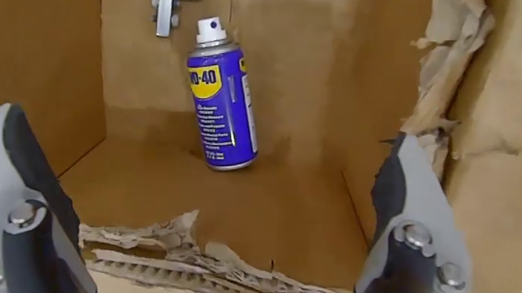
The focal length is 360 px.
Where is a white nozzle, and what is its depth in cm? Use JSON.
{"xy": [209, 28], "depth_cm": 26.1}
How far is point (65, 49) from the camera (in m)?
0.259
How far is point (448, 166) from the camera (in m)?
0.153
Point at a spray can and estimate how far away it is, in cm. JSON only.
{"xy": [216, 66], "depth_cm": 25.7}
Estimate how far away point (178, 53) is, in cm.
30.3
